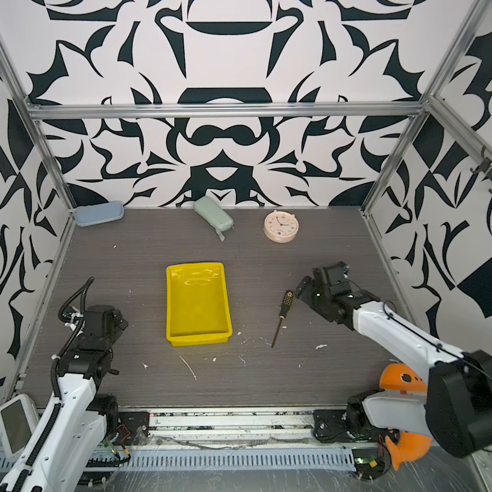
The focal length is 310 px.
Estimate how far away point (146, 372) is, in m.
0.847
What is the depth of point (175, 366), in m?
0.854
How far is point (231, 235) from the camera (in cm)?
114.6
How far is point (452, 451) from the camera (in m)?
0.432
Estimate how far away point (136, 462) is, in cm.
71.3
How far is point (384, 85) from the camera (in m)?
0.918
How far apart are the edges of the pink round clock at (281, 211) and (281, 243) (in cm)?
13.4
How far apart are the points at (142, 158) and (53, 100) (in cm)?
31.7
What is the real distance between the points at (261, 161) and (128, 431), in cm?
92.2
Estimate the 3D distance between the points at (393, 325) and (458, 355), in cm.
9.9
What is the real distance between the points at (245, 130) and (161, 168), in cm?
33.5
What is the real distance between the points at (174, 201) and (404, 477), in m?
1.059
